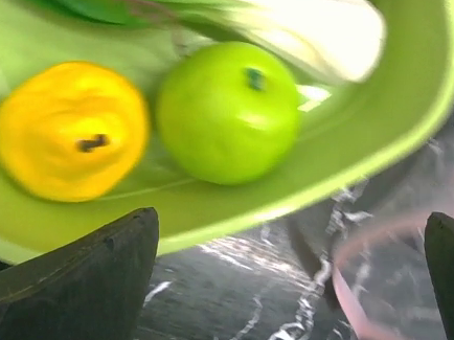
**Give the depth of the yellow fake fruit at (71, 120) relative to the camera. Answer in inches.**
The camera is 8.2 inches from the yellow fake fruit at (71, 120).

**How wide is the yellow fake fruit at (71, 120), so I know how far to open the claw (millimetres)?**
It's about 72 millimetres across.

